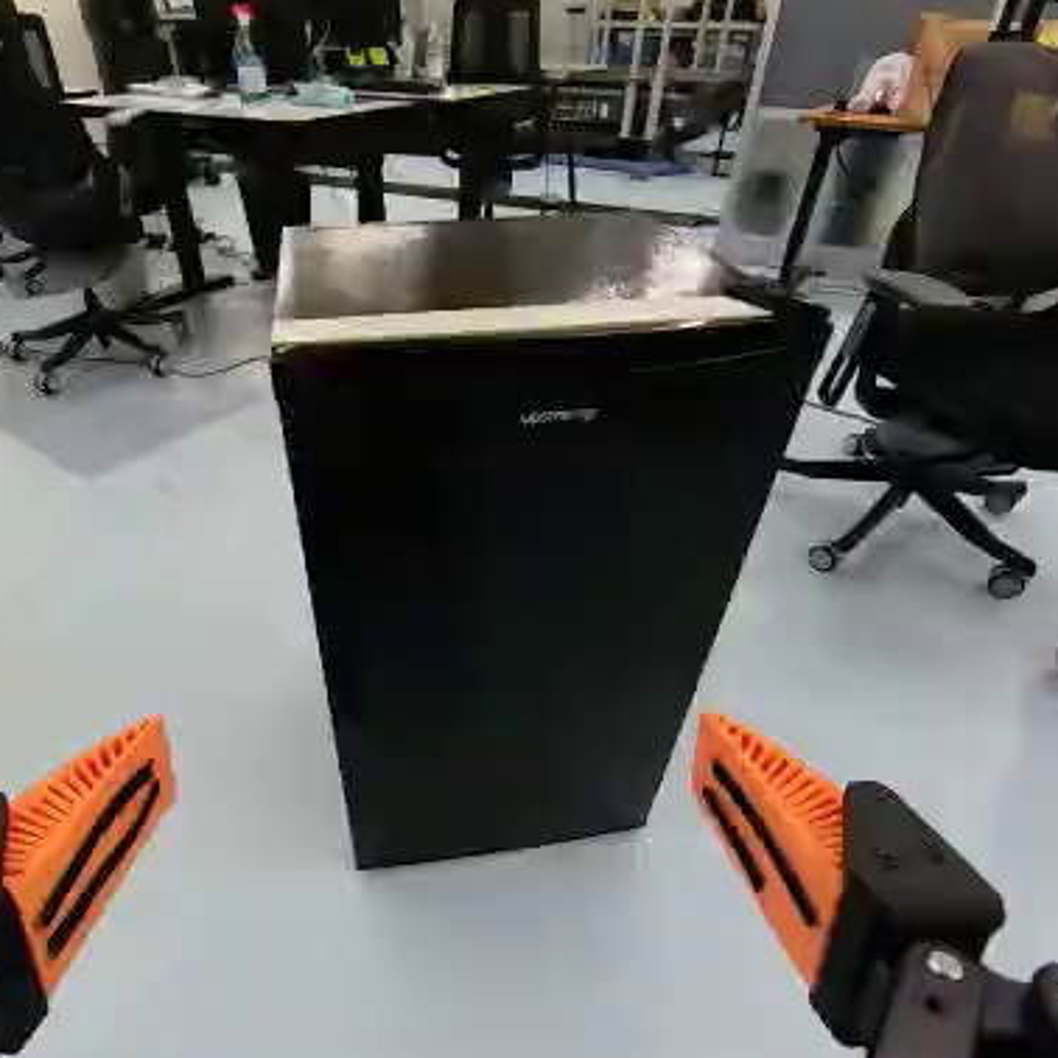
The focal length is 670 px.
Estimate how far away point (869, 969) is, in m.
0.111
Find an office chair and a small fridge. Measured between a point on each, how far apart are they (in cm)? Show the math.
Office chair: at (1009, 306), depth ≈ 151.3 cm
Small fridge: at (533, 586), depth ≈ 68.2 cm
Offset in the image plane ≈ 138.9 cm
Depth offset = 151.3 - 68.2 = 83.1 cm
Distance = √(offset in the image plane² + depth offset²) = √(138.9² + 83.1²) = 161.9 cm
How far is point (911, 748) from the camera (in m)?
1.161
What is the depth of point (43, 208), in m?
1.883
